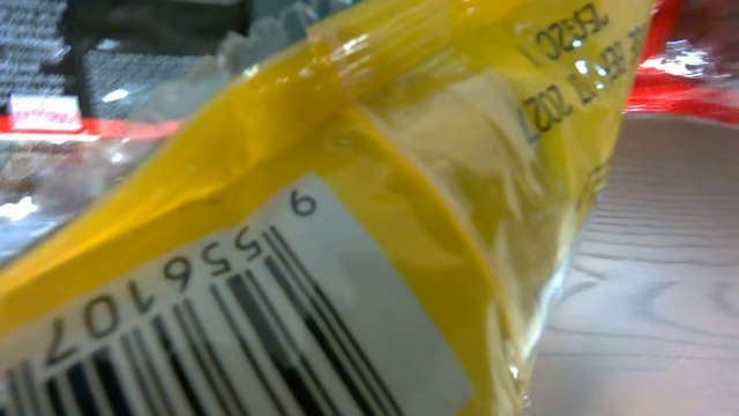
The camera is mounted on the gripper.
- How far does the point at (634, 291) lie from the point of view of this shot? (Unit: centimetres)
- 28.6 centimetres
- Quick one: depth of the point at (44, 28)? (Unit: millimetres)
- 138 millimetres
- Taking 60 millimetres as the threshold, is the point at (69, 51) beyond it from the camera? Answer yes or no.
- Yes
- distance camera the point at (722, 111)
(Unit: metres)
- 0.204 metres
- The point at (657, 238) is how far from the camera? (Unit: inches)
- 10.5 inches
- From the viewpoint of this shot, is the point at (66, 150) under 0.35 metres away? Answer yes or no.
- Yes
